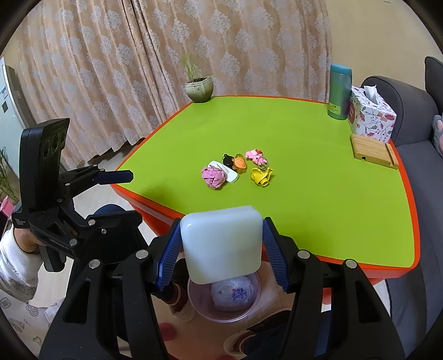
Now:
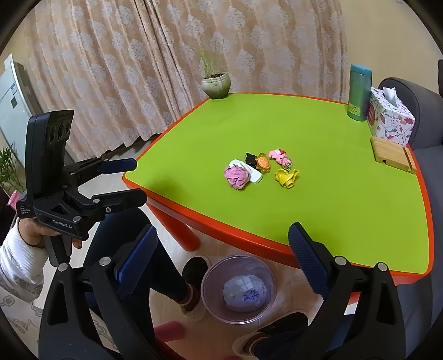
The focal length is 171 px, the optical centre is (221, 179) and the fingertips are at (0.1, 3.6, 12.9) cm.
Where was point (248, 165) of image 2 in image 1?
[225, 166]
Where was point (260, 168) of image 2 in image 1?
[236, 168]
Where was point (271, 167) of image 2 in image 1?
[247, 167]
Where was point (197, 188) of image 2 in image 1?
[176, 188]
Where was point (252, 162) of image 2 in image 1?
[229, 163]
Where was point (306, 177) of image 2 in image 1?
[282, 175]
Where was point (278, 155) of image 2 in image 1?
[254, 155]
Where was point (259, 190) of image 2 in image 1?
[235, 189]
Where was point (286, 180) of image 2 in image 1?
[261, 179]
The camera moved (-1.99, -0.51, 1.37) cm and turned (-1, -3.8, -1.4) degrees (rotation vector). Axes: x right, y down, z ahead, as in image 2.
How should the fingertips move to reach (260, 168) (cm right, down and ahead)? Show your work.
Match in image 1: (236, 168)
Lens distortion: too large to triangulate
Depth by eye ≈ 29.1 cm
Right of the camera = (x − centre x) × depth ÷ focal length = (260 − 221) × 29.1 ÷ 171 = 6.6 cm
Down from the camera = (y − centre y) × depth ÷ focal length = (168 − 179) × 29.1 ÷ 171 = -1.9 cm
Offset = (right, down, depth) − fingertips = (6.6, -1.9, 29.1) − (0.1, 3.6, 12.9) = (6.5, -5.5, 16.2) cm
Would closing now pinch that exact spot? no
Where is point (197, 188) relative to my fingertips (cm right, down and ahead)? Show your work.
Match in image 1: (176, 188)
Lens distortion: small
Without the rotation = (176, 188) rotated by (1, 3.8, 1.4) degrees = (188, 184)
Parallax in x = 188 − 197 = -9 px, too small to triangulate
Depth by eye ≈ 31.0 cm
Right of the camera ≈ -4.5 cm
Down from the camera ≈ 1.6 cm
Offset = (right, down, depth) − fingertips = (-4.5, 1.6, 31.0) − (0.1, 3.6, 12.9) = (-4.6, -2.0, 18.1) cm
Would closing now pinch that exact spot? no
